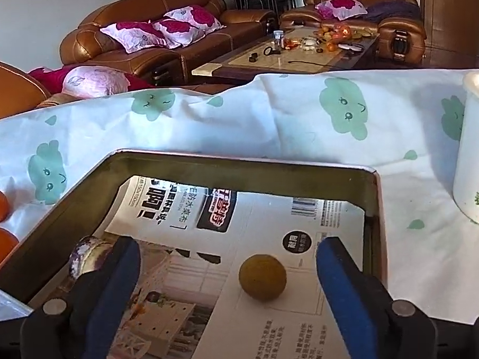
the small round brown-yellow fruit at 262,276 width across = 1.0 inches.
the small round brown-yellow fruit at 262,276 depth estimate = 6.4 inches.
